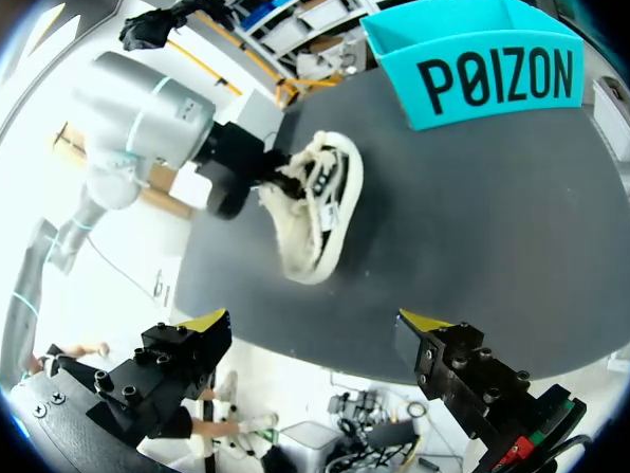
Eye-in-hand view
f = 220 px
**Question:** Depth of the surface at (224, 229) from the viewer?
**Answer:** About 0.592 m from the camera.

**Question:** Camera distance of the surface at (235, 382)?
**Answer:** Looks like 1.314 m.

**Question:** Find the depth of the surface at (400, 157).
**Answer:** Estimated at 0.333 m.

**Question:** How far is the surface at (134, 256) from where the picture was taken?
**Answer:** Looks like 1.134 m.

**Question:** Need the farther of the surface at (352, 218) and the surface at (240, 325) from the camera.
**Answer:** It's the surface at (240, 325).

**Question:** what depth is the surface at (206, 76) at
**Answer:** Looks like 1.529 m.

